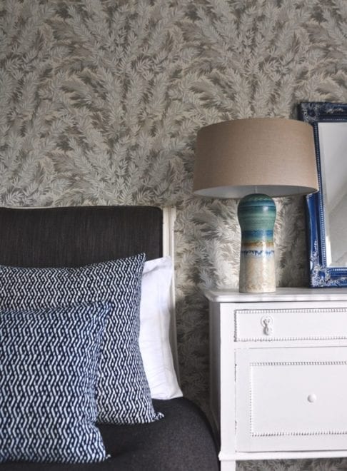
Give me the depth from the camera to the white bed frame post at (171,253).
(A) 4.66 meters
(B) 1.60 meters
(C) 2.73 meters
C
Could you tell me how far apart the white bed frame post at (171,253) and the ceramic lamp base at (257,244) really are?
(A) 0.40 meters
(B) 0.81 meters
A
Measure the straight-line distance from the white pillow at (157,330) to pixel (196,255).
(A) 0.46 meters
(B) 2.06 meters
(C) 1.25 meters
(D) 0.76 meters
A
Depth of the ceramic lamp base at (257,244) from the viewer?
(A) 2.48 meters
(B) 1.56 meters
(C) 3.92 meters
A
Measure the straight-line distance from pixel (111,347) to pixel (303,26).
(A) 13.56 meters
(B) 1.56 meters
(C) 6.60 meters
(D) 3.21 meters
B
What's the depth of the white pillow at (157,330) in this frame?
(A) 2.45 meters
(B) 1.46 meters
A
